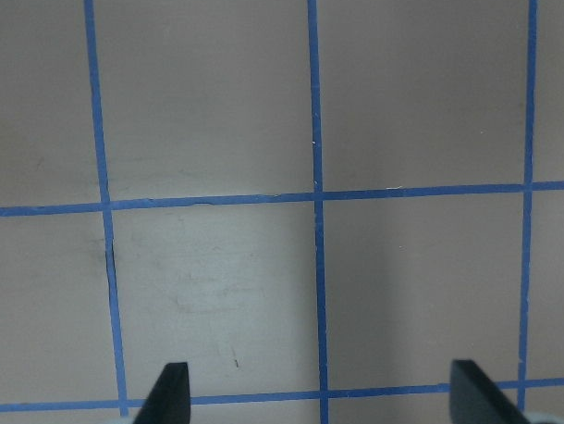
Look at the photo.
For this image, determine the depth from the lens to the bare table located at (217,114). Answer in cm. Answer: 47.5 centimeters.
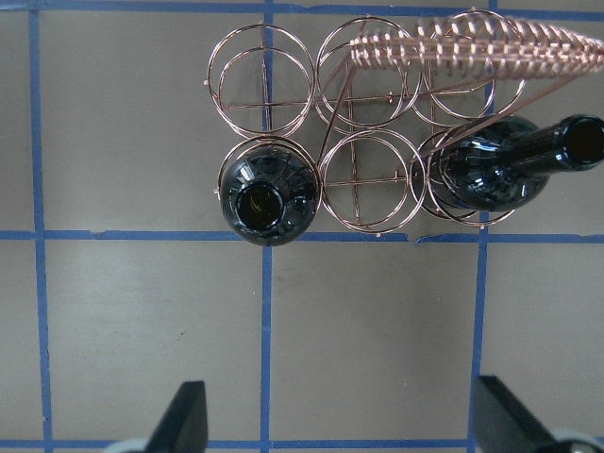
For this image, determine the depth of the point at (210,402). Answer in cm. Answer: 49.1 centimeters.
